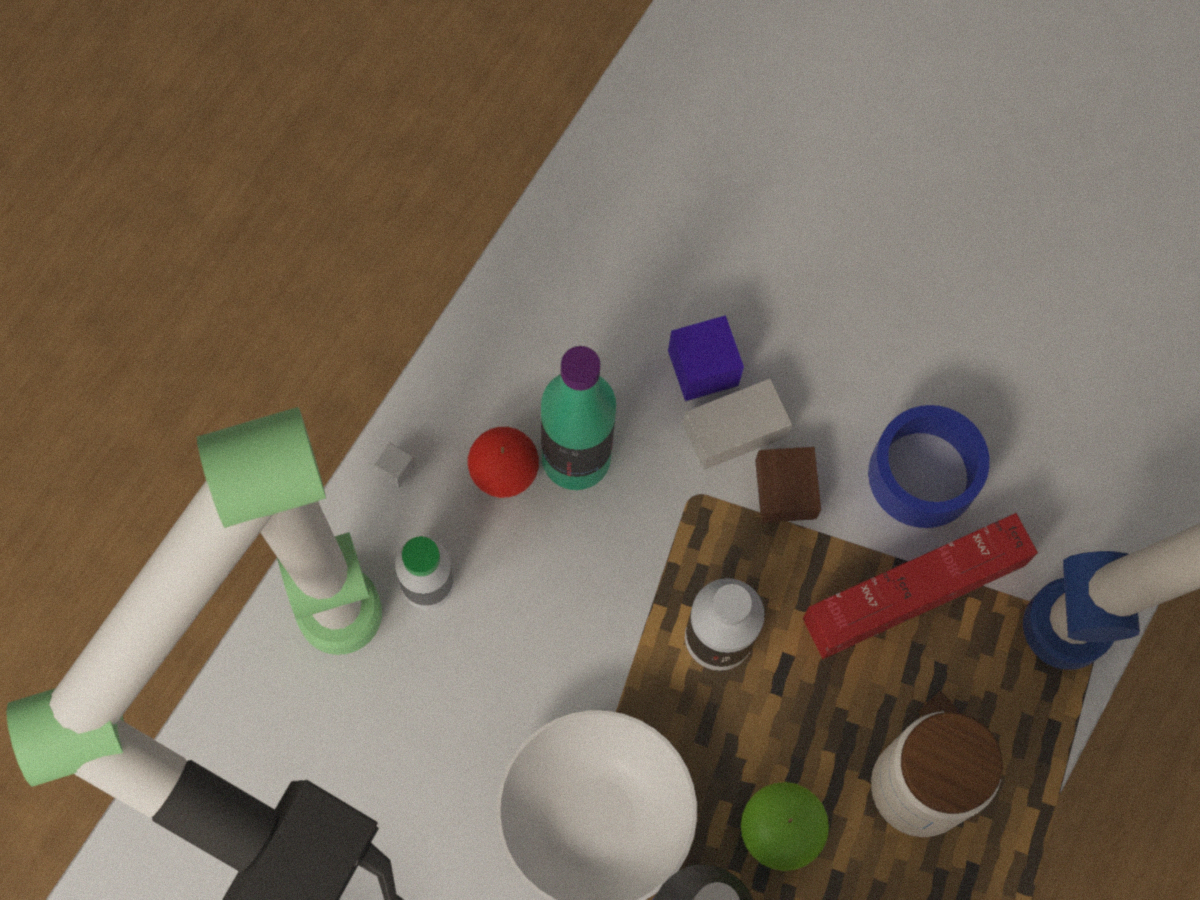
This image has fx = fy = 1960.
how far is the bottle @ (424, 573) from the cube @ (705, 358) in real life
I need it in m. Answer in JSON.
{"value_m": 0.31}
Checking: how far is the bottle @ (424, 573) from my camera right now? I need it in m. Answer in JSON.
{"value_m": 1.55}
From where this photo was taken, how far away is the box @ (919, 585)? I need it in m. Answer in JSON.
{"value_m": 1.61}
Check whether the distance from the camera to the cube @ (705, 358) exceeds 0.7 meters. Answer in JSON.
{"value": true}
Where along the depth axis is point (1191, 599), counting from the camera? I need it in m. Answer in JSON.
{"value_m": 2.52}
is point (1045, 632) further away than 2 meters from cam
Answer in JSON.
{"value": false}
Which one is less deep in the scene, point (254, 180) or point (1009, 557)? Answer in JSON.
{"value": "point (1009, 557)"}
